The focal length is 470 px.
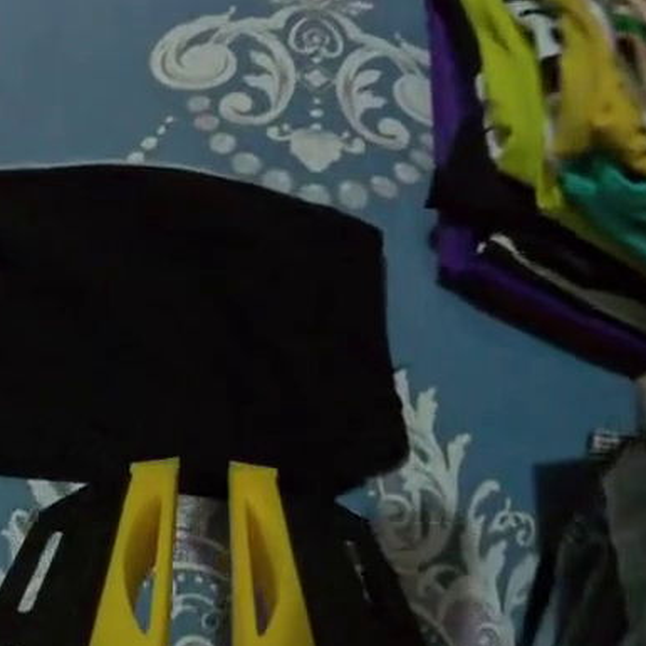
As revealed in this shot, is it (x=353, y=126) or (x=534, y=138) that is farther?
(x=353, y=126)

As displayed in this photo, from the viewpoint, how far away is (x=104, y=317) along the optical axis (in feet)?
0.847

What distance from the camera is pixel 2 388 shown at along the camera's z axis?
0.229 m

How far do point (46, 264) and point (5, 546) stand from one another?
17.4cm

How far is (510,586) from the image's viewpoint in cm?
24.2

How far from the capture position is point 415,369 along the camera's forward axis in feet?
0.926

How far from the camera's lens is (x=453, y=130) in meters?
0.301

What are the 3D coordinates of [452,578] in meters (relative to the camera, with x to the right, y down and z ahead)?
(0.079, 0.133, 0.237)

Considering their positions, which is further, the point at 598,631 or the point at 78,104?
the point at 78,104

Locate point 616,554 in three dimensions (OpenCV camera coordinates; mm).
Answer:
(138, 88, 179)

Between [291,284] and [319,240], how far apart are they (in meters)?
0.037

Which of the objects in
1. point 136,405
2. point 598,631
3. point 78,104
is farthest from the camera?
point 78,104

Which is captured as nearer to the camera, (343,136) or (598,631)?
(598,631)

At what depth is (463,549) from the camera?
24.5 cm

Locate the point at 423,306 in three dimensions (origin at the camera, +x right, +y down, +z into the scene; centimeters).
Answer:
(6.2, -1.2, 30.1)

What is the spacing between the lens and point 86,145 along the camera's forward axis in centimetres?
31.7

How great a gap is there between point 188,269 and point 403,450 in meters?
0.162

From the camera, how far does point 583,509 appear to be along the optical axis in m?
0.241

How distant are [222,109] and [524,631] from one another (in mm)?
399

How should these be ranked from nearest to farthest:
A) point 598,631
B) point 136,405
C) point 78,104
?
1. point 598,631
2. point 136,405
3. point 78,104

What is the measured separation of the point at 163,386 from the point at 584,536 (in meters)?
0.236

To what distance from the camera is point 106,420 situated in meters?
0.234

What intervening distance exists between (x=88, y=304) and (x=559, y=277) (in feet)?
0.875
